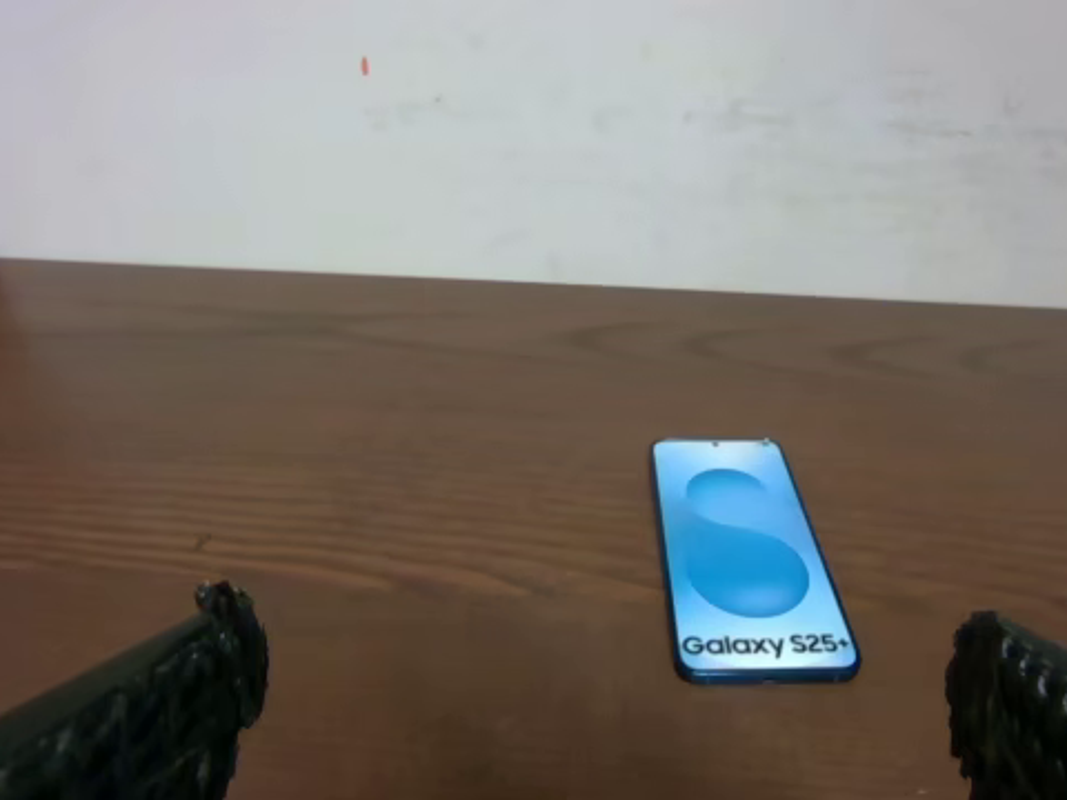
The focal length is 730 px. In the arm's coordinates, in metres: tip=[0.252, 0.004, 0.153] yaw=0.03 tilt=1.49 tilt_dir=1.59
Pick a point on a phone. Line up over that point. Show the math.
Phone: pixel (759, 618)
Where the gripper would land: below the image
Offset right in the image ≈ 0.070 m
Offset up in the image ≈ 0.147 m
Image right, in the arm's axes = (cos(yaw), sin(yaw)) = (cos(0.03), sin(0.03)) = (1.000, 0.030)
Image up, in the arm's axes = (-sin(yaw), cos(yaw)) = (-0.030, 1.000)
Move = offset right · image right + offset up · image up = 0.070 · (1.000, 0.030) + 0.147 · (-0.030, 1.000) = (0.066, 0.149) m
New position = tip + move = (0.252, 0.004) + (0.066, 0.149) = (0.318, 0.153) m
Length of the move = √(0.066² + 0.149²) = 0.163 m
Lined up before moving (within 0.02 m)? 0.163 ≥ 0.02, so no
